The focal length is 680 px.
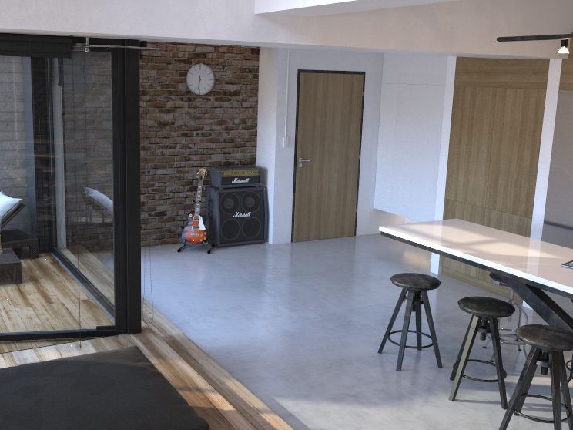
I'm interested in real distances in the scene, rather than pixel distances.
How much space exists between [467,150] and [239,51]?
3.02m

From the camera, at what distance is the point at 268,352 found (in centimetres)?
514

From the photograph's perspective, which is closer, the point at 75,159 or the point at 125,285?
the point at 75,159

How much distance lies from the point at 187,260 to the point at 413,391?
3605 millimetres

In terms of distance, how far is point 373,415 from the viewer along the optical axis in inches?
168

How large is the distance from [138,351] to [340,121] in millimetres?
5495

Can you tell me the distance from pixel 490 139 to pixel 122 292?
388cm

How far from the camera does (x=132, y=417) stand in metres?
2.93

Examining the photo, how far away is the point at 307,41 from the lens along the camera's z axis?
456 centimetres

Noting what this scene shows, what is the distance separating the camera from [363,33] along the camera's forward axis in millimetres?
4777

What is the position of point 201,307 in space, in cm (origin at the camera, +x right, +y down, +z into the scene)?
(-76, 83, 606)

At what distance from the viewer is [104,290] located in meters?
4.78

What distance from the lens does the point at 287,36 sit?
176 inches

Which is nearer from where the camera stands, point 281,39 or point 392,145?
point 281,39

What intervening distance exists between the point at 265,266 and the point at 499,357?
345 centimetres

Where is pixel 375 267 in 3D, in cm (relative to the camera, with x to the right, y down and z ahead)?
(98, 58, 760)

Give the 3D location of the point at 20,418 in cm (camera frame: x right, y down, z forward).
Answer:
(-114, 87, 288)

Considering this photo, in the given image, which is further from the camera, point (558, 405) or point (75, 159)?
point (75, 159)

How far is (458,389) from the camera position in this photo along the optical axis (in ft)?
15.3

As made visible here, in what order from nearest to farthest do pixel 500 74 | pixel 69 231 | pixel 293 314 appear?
pixel 69 231 → pixel 293 314 → pixel 500 74

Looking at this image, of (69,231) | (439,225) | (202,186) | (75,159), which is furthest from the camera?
(202,186)

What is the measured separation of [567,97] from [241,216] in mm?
3880

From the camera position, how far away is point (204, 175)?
26.9 feet
